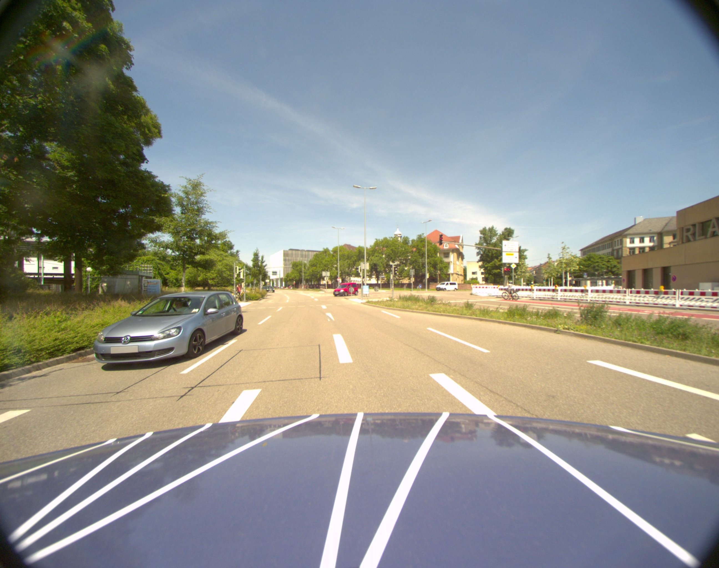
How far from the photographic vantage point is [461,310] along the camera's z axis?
13.0m

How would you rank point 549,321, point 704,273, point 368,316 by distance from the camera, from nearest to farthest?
1. point 549,321
2. point 368,316
3. point 704,273

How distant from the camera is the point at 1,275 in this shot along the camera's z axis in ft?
57.2

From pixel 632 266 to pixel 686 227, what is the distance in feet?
28.0

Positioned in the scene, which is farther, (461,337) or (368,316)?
(368,316)

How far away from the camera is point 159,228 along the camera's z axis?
13954mm

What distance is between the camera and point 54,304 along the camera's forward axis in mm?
14085

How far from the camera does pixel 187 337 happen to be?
17.7 feet

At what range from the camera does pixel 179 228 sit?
38.0ft

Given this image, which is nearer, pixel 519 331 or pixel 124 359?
pixel 124 359

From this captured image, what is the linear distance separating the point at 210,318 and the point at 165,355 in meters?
1.40

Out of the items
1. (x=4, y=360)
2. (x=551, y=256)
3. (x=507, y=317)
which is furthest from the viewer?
(x=551, y=256)

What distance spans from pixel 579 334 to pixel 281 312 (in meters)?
14.0

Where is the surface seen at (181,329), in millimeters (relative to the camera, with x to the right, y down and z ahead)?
(-3914, 927, 5502)

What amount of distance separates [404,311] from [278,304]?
1333 centimetres

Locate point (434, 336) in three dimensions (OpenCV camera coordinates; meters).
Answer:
(2.21, 1.50, 7.61)

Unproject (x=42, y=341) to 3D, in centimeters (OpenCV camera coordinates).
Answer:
(-700, 120, 554)

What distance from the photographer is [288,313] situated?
50.2 feet

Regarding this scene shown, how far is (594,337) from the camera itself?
6332 millimetres

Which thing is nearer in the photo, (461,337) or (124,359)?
(124,359)

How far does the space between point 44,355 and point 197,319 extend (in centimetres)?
303

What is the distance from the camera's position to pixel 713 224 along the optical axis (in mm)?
18325

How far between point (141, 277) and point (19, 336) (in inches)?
922
